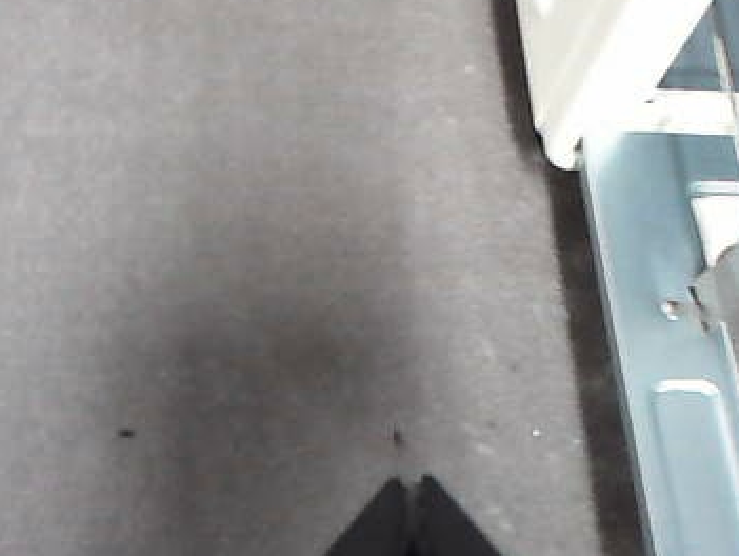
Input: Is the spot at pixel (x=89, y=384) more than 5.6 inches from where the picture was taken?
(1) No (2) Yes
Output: (2) Yes
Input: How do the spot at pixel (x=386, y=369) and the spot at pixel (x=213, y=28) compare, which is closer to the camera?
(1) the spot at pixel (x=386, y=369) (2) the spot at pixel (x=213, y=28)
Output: (1) the spot at pixel (x=386, y=369)
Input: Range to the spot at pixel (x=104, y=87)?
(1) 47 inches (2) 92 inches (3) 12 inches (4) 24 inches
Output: (3) 12 inches
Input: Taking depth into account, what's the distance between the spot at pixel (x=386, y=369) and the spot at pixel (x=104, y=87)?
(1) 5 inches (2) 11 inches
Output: (1) 5 inches
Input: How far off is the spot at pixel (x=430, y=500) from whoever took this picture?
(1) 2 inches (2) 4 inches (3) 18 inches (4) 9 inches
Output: (2) 4 inches
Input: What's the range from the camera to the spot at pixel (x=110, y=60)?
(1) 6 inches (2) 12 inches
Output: (2) 12 inches
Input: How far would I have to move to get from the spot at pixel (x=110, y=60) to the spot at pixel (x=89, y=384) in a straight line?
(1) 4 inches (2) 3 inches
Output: (1) 4 inches
